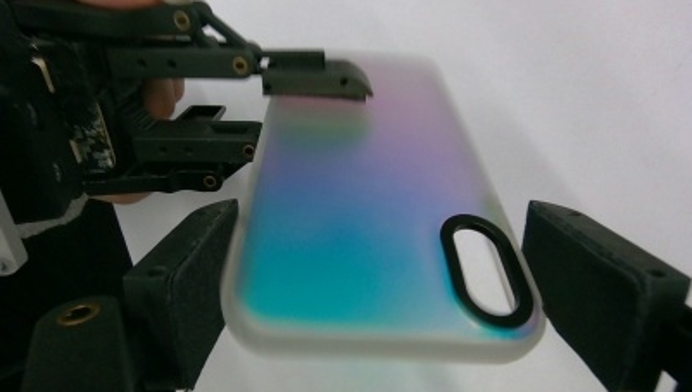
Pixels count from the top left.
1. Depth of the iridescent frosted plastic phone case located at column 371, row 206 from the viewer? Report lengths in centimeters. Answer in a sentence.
The distance from the camera to the iridescent frosted plastic phone case located at column 371, row 206 is 8.8 cm.
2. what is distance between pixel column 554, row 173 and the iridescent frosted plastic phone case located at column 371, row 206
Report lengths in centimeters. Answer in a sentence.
The estimated distance from the iridescent frosted plastic phone case located at column 371, row 206 to pixel column 554, row 173 is 21.2 cm.
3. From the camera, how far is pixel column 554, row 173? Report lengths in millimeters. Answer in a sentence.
Measured from the camera, pixel column 554, row 173 is 251 mm away.
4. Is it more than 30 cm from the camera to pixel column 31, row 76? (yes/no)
No.
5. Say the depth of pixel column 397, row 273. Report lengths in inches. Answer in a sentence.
From the viewpoint of this photo, pixel column 397, row 273 is 3.1 in away.
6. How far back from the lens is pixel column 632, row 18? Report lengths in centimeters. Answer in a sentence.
From the lens, pixel column 632, row 18 is about 27.3 cm away.
